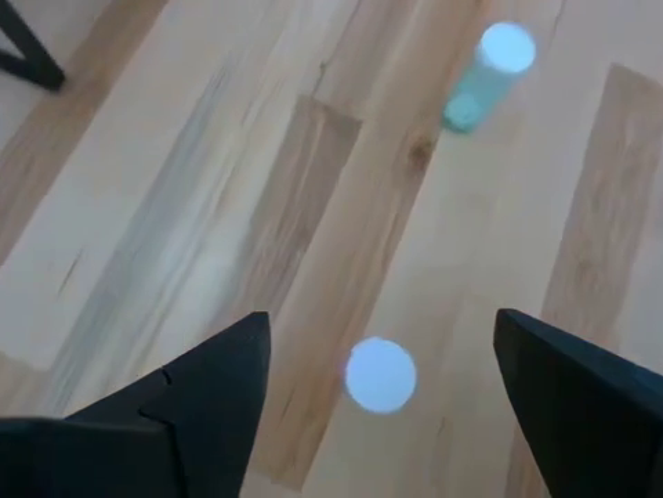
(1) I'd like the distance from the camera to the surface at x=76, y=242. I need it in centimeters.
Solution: Its depth is about 22.6cm.
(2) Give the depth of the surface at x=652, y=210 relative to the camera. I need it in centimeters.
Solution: Maybe 26.9cm.
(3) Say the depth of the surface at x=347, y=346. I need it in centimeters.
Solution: 23.1cm, roughly.
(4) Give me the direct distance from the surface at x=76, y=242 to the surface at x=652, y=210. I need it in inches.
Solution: approx 13.0in
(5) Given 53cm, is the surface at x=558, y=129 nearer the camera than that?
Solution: yes
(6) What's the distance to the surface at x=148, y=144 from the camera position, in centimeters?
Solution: The depth is 24.1cm.
